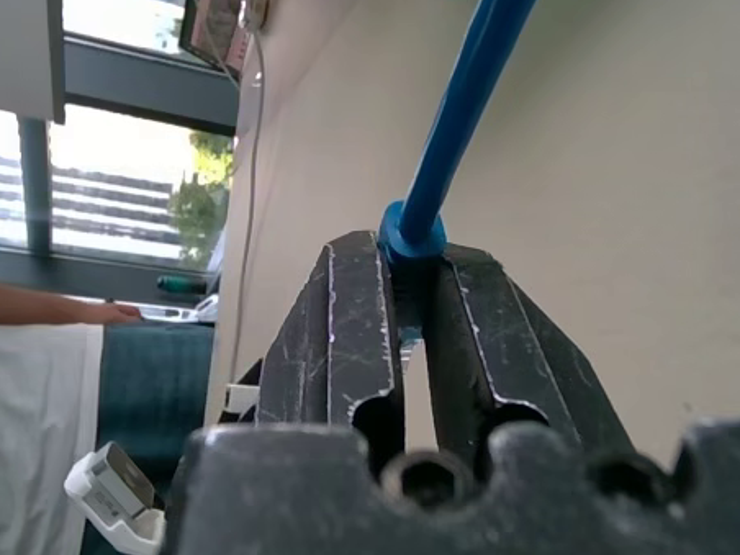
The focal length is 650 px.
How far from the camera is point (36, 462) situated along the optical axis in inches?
30.48

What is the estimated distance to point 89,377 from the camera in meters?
0.805

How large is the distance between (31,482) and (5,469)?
0.034 meters

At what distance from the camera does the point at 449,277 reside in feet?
0.275

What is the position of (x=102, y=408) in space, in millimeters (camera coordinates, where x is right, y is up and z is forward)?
(-335, -164, 802)

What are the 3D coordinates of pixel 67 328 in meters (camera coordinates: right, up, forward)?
(-0.396, -0.066, 0.834)

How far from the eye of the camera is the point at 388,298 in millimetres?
77

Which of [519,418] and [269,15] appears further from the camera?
[269,15]

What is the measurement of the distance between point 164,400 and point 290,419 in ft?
2.645

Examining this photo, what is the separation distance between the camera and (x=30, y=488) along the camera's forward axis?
0.772m

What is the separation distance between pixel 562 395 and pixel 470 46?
0.130 feet

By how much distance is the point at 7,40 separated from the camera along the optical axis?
3.909 ft

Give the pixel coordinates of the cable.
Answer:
(493,33)

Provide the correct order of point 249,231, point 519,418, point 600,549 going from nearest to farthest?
point 600,549
point 519,418
point 249,231

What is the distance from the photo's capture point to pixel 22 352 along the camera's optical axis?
2.607ft

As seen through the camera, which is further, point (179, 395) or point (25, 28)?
point (25, 28)

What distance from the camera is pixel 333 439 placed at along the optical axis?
0.051 metres
